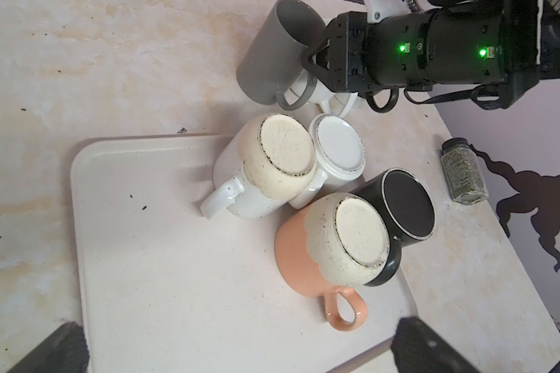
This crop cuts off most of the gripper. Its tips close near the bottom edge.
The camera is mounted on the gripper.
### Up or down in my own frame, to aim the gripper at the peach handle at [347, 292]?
Down.

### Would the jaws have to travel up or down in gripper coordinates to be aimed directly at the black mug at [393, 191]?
Down.

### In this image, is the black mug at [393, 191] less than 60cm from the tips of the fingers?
Yes.

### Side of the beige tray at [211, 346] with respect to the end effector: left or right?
Left.

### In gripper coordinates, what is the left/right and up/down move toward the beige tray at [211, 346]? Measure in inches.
Left: 0.9in, then down: 7.9in.

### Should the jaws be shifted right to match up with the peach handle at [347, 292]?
Yes.

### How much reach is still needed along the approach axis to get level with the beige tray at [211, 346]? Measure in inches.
5.6in.

